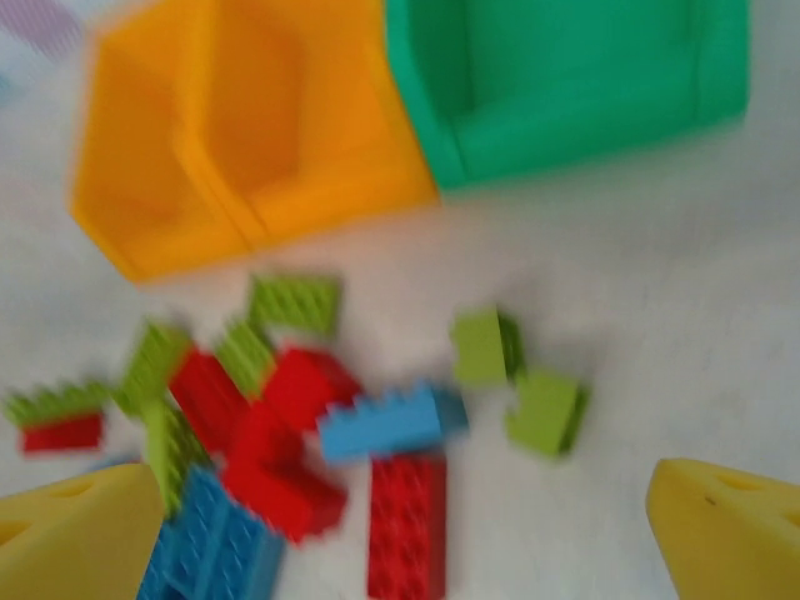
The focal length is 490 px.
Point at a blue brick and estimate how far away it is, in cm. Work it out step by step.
Location: (389, 423)
Edge pixels: (321, 445), (463, 404)
Size in pixels = √((463 - 321)² + (445 - 404)²) = 148 px
Actual size ≈ 7.0 cm
Distance from the camera = focal length · actual size / size in pixels = 490 · 7.0 / 148 = 23.2 cm
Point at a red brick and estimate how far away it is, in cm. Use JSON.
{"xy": [406, 525], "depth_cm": 21.5}
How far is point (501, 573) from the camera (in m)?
0.21
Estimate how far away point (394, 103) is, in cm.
20.7
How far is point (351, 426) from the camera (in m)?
0.23
